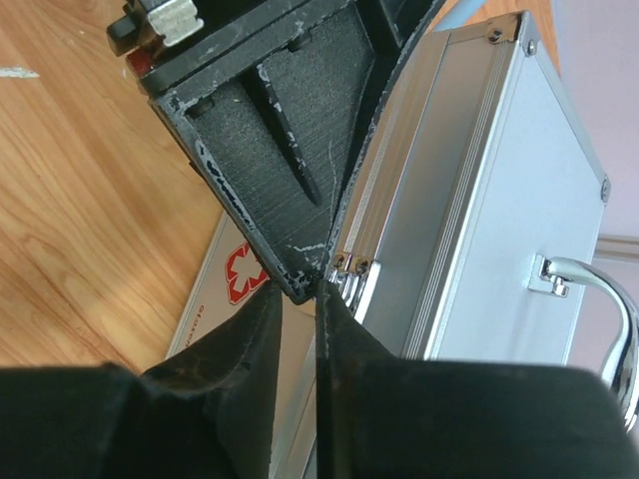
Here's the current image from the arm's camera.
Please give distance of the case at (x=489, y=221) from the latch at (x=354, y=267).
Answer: about 54mm
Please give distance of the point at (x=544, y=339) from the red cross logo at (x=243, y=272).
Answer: about 159mm
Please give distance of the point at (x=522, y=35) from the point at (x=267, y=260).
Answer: about 126mm
